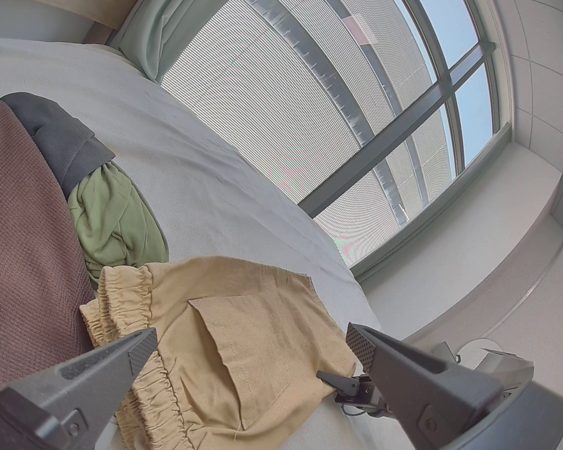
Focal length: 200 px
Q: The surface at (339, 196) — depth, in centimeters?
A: 152.1 cm
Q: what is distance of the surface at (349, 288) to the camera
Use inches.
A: 37.9 in
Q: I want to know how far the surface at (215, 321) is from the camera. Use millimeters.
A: 163 mm
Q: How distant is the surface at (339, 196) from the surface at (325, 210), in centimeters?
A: 15.1 cm
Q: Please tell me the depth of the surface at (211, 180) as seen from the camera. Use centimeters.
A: 45.7 cm
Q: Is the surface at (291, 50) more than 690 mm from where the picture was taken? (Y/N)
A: Y
